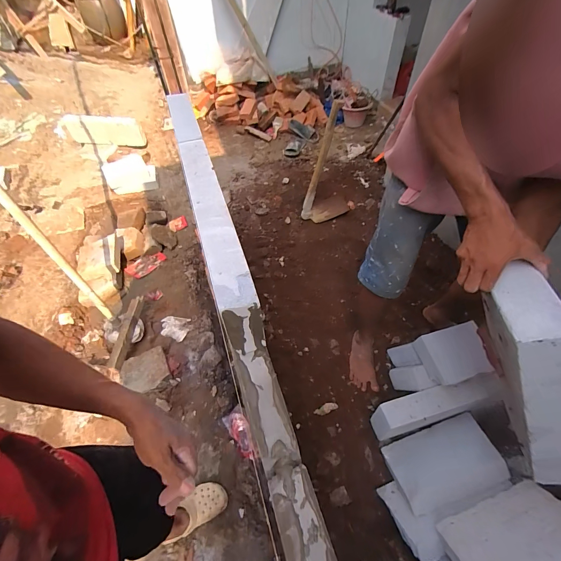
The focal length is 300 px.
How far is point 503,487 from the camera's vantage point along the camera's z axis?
81.3 centimetres

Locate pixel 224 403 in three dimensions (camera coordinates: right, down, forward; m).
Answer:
(-0.237, 0.523, 1.283)

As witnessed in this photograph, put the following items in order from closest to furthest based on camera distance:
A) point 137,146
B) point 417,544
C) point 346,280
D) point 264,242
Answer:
1. point 417,544
2. point 346,280
3. point 264,242
4. point 137,146

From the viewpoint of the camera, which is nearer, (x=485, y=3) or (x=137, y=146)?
(x=485, y=3)

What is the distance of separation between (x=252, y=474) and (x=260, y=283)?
0.81m

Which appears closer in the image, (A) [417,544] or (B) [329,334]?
(A) [417,544]

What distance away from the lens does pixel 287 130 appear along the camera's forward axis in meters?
2.22

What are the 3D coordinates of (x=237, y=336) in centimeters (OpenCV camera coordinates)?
(-8.5, 11.2, 60.6)

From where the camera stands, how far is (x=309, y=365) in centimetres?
124.0

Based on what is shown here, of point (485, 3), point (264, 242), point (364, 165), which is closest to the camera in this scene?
point (485, 3)

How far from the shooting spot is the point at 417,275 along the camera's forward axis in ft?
4.65

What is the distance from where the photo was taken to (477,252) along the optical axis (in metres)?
0.50

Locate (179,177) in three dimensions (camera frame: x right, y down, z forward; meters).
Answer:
(-0.687, -0.702, 2.061)

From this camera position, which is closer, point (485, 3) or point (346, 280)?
point (485, 3)

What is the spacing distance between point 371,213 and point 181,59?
72.04 inches

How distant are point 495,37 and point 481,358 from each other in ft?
2.58

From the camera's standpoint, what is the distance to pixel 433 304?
130.3cm

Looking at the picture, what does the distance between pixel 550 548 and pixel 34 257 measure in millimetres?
2309

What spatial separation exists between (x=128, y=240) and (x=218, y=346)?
2.934 ft

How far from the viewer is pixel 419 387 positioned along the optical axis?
1.00 metres

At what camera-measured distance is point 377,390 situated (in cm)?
113.5

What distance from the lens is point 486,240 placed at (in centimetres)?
49.3

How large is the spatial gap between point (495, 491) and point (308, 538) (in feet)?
2.11
